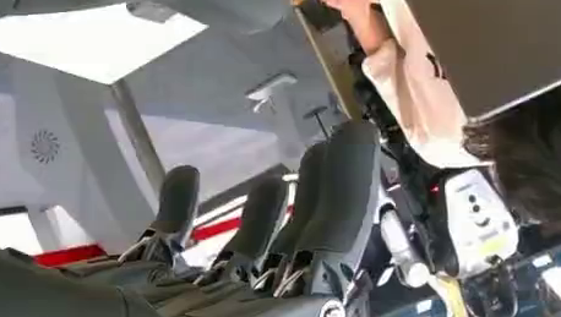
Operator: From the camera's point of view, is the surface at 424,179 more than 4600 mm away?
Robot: No.
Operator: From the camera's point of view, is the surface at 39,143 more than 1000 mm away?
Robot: Yes.
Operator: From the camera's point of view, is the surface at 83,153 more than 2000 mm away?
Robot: No.
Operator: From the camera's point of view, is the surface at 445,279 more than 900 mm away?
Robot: Yes.
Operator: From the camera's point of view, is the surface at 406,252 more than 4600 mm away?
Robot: No.
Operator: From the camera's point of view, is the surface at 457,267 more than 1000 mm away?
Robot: Yes.
